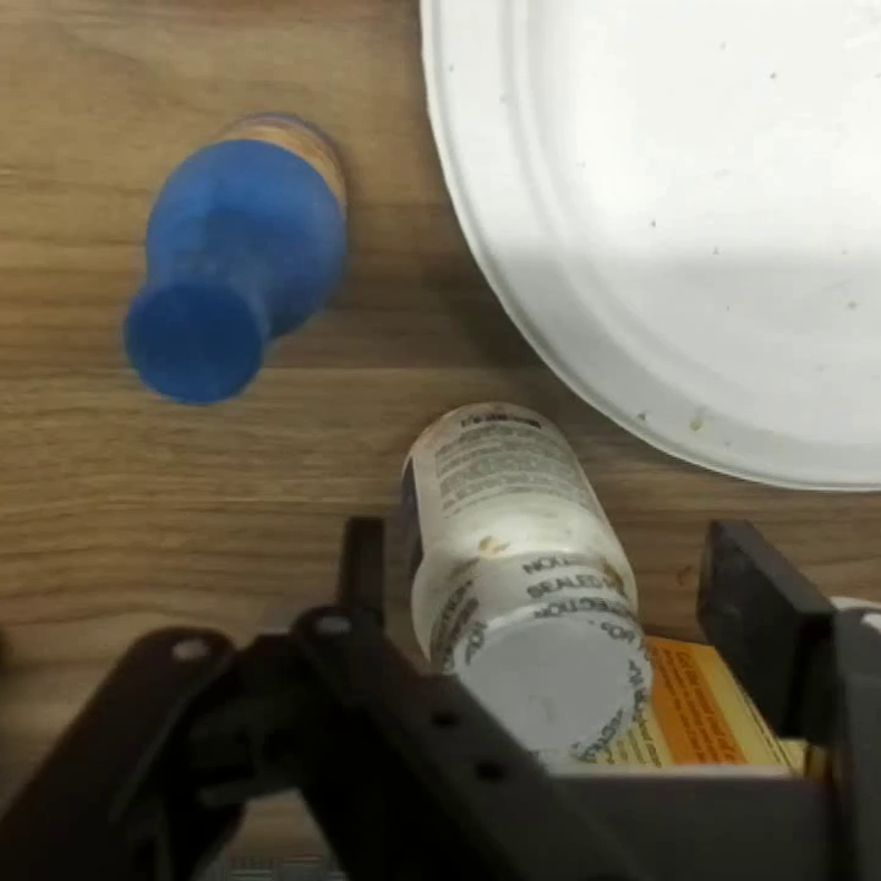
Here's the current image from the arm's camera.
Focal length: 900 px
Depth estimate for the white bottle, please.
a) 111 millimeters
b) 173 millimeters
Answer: b
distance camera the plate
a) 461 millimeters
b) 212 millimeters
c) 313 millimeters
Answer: b
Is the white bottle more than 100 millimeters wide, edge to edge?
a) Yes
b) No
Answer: b
